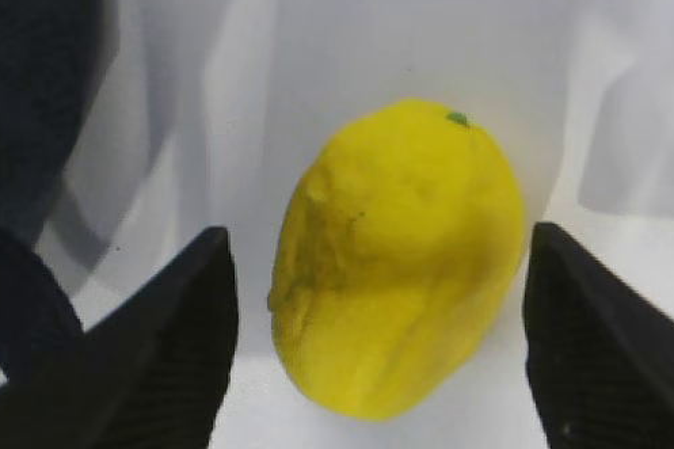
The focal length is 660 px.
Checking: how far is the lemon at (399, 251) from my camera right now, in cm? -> 12.4 cm
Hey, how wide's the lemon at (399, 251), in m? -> 0.050 m
